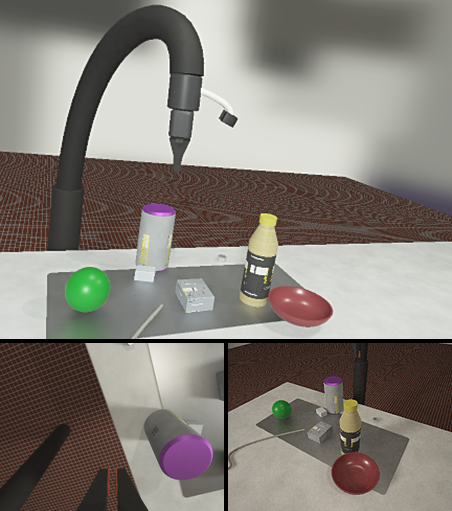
estimated 3D distance, the can @ (177, 446) to the point at (30, 400) ... 996mm.
the point at (193, 410) to the point at (40, 431) dist ... 980mm.
the can @ (177, 446) z-depth ... 195mm.
direct distance the point at (6, 389)–the point at (159, 502) ... 1018mm.
camera range gap the point at (30, 400) over the point at (193, 410) ... 688mm.
depth of the point at (6, 389) ... 971mm.
